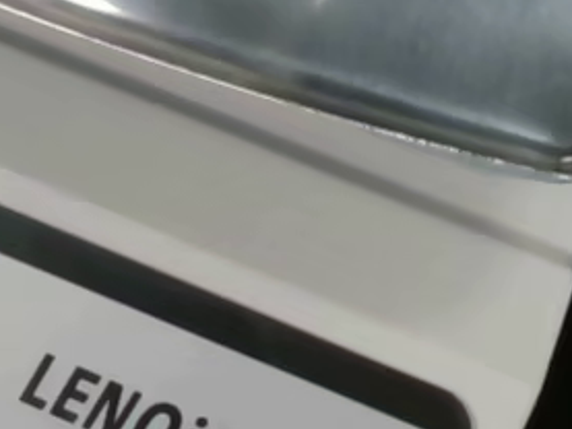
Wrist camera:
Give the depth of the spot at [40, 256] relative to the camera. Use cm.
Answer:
17.2 centimetres.
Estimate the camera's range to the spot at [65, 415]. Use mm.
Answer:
174 millimetres.
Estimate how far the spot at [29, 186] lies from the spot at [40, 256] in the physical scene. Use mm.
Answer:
10 millimetres.
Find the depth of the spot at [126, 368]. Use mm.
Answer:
172 millimetres.
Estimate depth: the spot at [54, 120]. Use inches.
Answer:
6.8 inches.
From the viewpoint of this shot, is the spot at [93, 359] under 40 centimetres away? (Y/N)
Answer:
Y.
